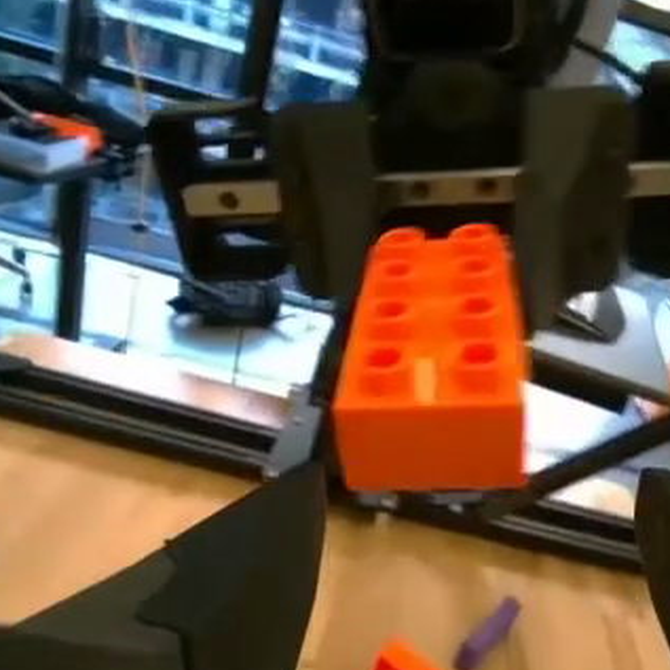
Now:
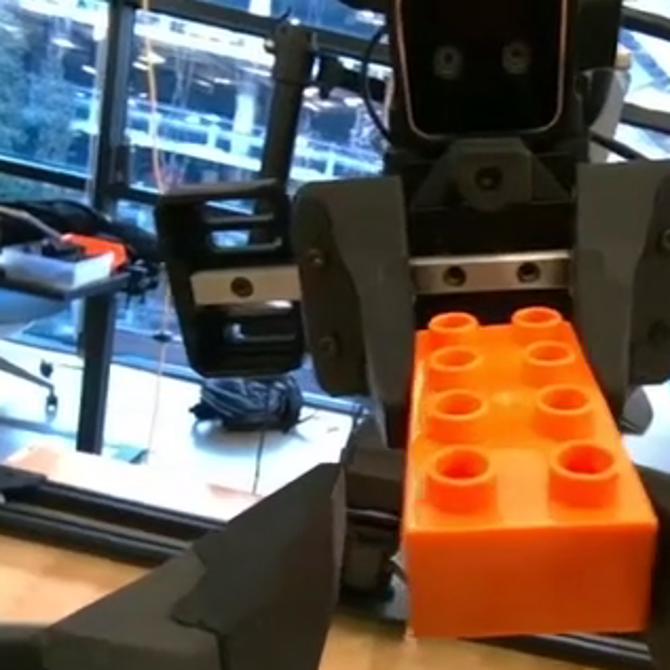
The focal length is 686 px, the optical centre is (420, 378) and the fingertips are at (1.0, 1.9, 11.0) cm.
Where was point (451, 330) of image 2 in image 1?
[398, 244]
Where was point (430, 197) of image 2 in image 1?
[398, 115]
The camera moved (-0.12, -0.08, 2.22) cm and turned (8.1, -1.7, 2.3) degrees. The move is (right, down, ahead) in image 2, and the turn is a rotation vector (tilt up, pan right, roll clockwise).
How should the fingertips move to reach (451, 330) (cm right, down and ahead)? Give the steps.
In image 1: (398, 244)
Lens distortion: too large to triangulate
Estimated depth ~ 14.2 cm
Right of the camera = (x - centre x) * depth / focal length = (451 - 420) * 14.2 / 686 = 0.6 cm
Down from the camera = (y - centre y) * depth / focal length = (330 - 378) * 14.2 / 686 = -1.0 cm
Offset = (right, down, depth) - fingertips = (0.6, -1.0, 14.2) - (1.0, 1.9, 11.0) = (-0.4, -2.9, 3.2) cm
If I closed now, would that point be between the fingertips? no
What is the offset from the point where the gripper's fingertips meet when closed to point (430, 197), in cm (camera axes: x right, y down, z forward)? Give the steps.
In image 1: (398, 115)
Lens distortion: too large to triangulate
Estimated depth ~ 19.8 cm
Right of the camera = (x - centre x) * depth / focal length = (430 - 420) * 19.8 / 686 = 0.3 cm
Down from the camera = (y - centre y) * depth / focal length = (197 - 378) * 19.8 / 686 = -5.2 cm
Offset = (right, down, depth) - fingertips = (0.3, -5.2, 19.8) - (1.0, 1.9, 11.0) = (-0.7, -7.1, 8.8) cm
If I closed now, would that point be between the fingertips? no
